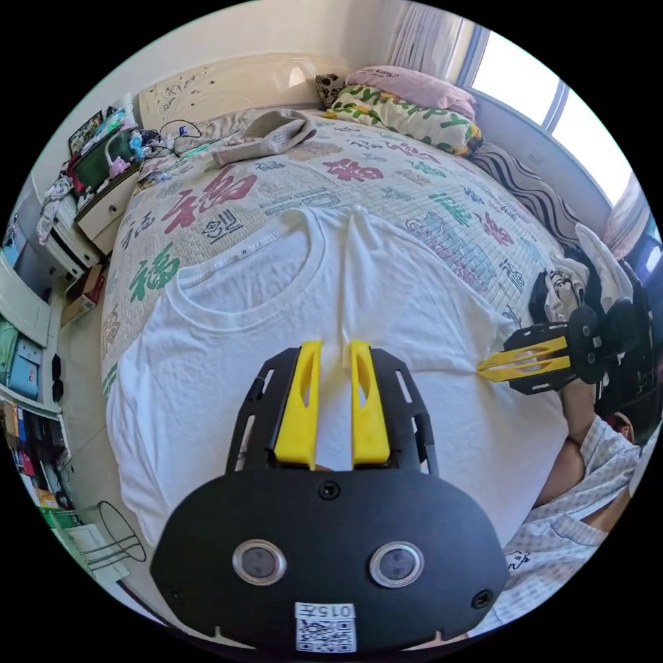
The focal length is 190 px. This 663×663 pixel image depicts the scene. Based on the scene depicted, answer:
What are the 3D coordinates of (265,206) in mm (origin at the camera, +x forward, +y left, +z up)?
(292, 128, 238)

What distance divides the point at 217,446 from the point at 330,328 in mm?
179

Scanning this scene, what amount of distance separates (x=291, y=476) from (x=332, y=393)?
14.3 centimetres

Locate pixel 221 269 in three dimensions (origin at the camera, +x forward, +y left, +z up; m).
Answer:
(0.231, 0.159, 0.094)

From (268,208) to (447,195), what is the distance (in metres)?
0.457

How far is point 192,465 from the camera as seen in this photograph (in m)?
0.146

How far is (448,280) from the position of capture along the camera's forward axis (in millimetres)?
265

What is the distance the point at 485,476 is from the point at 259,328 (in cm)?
34.6

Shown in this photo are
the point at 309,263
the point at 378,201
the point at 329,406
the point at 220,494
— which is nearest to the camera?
the point at 220,494

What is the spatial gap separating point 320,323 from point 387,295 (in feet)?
0.311

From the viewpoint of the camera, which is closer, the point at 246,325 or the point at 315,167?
the point at 246,325

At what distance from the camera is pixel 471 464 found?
17.4 centimetres

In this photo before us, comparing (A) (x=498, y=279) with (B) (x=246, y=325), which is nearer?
(B) (x=246, y=325)

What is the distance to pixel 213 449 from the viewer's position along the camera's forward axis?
15.8cm

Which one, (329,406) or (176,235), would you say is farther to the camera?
(176,235)

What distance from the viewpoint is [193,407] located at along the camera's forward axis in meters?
0.171

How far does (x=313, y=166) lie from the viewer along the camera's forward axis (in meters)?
0.376

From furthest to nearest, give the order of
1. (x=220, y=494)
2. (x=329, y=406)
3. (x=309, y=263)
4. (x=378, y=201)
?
(x=378, y=201)
(x=309, y=263)
(x=329, y=406)
(x=220, y=494)

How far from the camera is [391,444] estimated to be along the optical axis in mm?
63

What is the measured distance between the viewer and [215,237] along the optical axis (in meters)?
0.263

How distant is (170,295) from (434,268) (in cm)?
39.3

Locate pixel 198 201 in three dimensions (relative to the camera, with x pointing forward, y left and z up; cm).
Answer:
(31.8, 32.5, 32.1)

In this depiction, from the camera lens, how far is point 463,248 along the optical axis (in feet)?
1.004
